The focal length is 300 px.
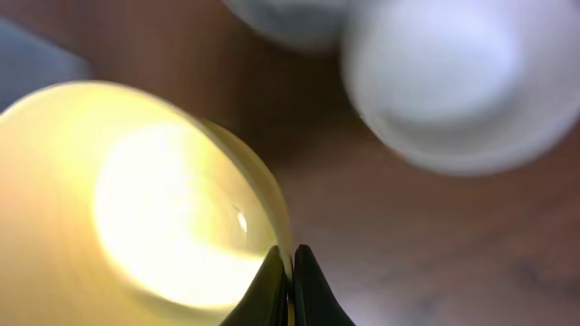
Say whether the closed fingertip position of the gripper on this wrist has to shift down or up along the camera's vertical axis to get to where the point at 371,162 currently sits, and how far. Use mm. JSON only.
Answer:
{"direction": "up", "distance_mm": 34}

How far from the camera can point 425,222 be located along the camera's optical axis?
0.665 ft

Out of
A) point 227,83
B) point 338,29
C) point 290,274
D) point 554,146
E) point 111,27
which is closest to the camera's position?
point 290,274

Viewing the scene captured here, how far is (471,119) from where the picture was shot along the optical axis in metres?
0.194

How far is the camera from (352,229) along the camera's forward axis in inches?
8.59

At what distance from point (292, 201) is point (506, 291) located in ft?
0.501

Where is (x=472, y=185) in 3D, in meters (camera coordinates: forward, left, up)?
(0.195, -0.124, -0.016)

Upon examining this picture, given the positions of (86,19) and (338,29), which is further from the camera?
(86,19)

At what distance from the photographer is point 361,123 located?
0.220m

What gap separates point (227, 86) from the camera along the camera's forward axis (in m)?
0.258

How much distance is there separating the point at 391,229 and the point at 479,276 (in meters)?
0.062

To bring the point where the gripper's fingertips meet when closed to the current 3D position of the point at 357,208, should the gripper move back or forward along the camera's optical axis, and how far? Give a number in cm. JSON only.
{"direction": "forward", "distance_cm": 12.3}

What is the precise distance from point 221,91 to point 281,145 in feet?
0.247

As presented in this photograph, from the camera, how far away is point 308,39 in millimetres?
235

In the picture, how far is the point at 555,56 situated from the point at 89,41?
0.407 meters

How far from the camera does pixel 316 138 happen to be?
23.0cm

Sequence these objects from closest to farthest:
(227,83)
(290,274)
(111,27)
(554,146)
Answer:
(290,274) → (554,146) → (227,83) → (111,27)

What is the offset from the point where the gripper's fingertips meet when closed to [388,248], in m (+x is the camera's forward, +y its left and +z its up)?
(0.115, -0.072, -0.027)

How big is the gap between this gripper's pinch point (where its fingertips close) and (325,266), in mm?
139

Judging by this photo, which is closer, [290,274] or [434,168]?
[290,274]

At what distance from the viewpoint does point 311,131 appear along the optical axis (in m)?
0.232

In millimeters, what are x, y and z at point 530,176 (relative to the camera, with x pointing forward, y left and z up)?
(185, -154, -9)

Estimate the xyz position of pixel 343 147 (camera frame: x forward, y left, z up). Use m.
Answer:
(0.223, -0.043, 0.011)

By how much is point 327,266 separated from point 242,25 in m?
0.213

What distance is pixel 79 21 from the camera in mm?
322

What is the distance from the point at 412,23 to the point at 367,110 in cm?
6.9

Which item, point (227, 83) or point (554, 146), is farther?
point (227, 83)
